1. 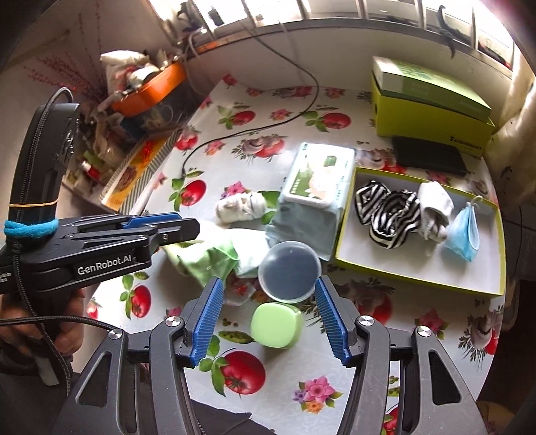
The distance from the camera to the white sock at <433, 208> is eight inches.
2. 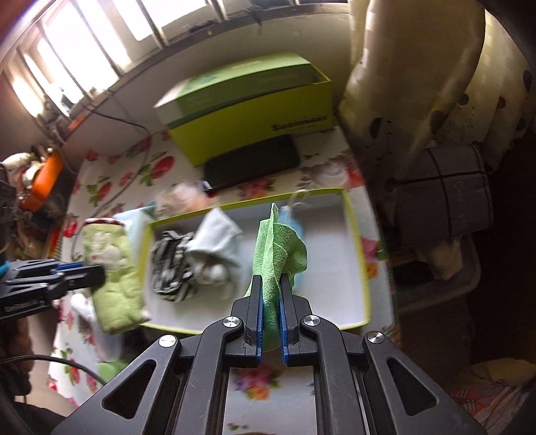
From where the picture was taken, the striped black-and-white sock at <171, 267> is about nine inches away.
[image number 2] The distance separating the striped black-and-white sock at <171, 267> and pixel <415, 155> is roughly sixteen inches.
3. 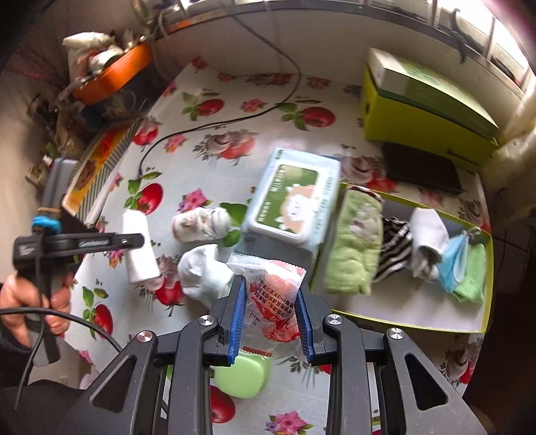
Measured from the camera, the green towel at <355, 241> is eight inches away.
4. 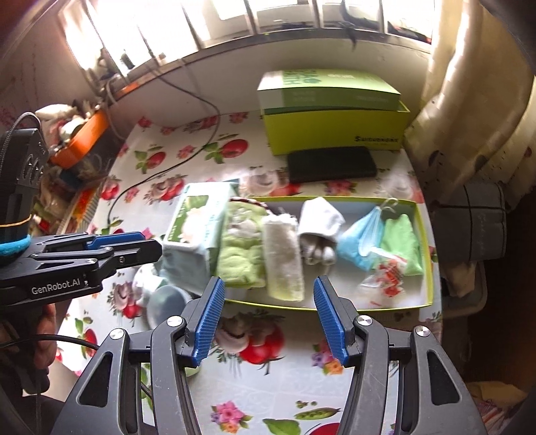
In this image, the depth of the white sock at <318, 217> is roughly ten inches.
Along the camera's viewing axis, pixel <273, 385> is eight inches out.
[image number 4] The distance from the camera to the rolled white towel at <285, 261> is nine inches.
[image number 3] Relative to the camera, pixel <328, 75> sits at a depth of fifteen inches.
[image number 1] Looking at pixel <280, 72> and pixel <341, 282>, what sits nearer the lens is pixel <341, 282>.
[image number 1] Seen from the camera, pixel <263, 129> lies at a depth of eighteen inches.
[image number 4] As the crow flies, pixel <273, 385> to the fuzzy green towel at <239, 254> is seven inches.
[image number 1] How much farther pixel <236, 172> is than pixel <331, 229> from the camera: six inches.
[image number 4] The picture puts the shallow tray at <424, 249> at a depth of nine inches.
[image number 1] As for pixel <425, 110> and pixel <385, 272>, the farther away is pixel <425, 110>.
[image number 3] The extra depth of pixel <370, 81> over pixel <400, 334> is seven inches.
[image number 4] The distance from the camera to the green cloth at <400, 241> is nine inches.
